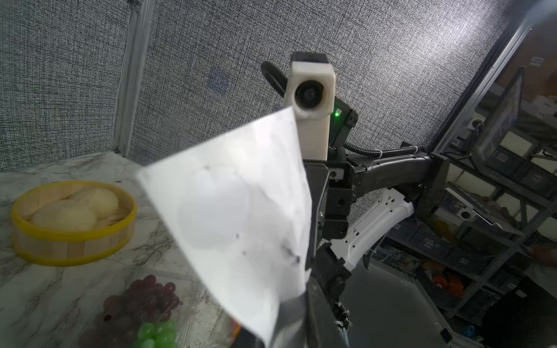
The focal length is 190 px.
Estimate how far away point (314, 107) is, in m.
0.14
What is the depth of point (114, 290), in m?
0.32
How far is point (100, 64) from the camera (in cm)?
53.8
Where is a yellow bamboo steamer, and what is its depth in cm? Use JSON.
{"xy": [78, 251], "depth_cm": 32.4}
